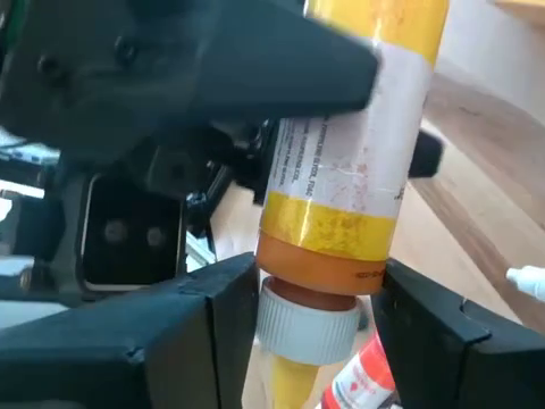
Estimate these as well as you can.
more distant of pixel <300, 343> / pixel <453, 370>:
pixel <300, 343>
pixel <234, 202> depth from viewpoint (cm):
58
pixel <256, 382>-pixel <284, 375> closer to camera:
pixel <284, 375>
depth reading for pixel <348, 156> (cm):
8
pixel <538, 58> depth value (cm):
23
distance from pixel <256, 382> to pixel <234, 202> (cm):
26
